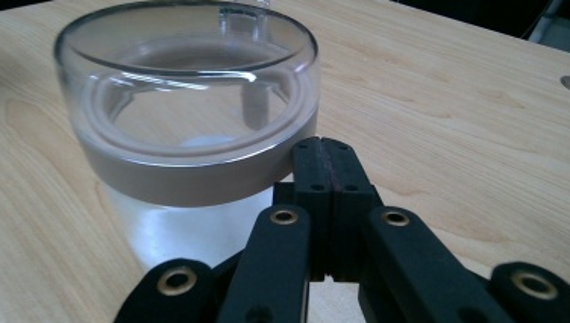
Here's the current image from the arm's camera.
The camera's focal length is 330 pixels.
estimated depth of point [338, 50]: 34.2 cm.
point [91, 202] camera range: 18.7 cm.
point [393, 276] depth from viewpoint: 6.0 cm.
